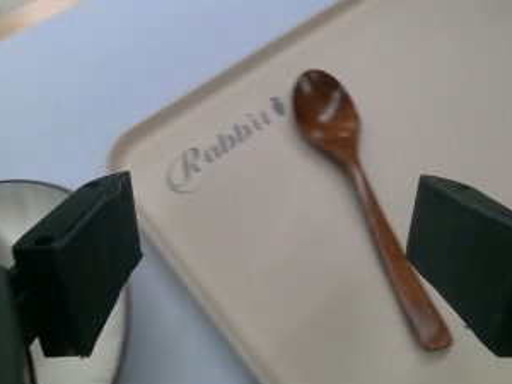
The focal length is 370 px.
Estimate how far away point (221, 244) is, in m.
0.210
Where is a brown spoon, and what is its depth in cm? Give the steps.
Location: (325, 113)
Endpoints: (303, 73), (452, 342)
Span in the image = sqrt((452 - 303)**2 + (342 - 73)**2) = 308 px
Real span ~ 18.4 cm
Distance = focal length * real span / span in the image = 370 * 18.4 / 308 = 22.1 cm
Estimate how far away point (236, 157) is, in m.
0.244
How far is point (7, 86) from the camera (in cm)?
32.2
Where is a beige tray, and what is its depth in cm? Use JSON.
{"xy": [456, 69], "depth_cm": 26.5}
